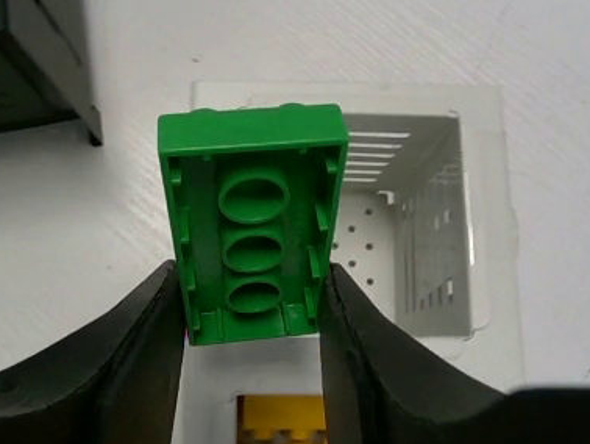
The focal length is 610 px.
Please determine whether the spot at pixel (53,100) is closer to the camera than the spot at pixel (208,13).
yes
Range to the spot at pixel (353,285), in millimeters?
Somewhere near 128 mm.
Based on this photo, what's the distance between the spot at pixel (208,13) and the spot at pixel (72,288), in millimeters?
My estimate is 174 mm.
What's the z-distance of the spot at pixel (570,239) from the camera, in millimeters?
It's 338 mm away.
What is the depth value of the spot at pixel (72,288), in millimeters?
About 319 mm.
I'd like the distance from the camera to the spot at pixel (255,433). [millimeters]
I'd estimate 252 mm.
Estimate the distance between the camera and the spot at pixel (167,327). [millimeters]
That's 117 mm.
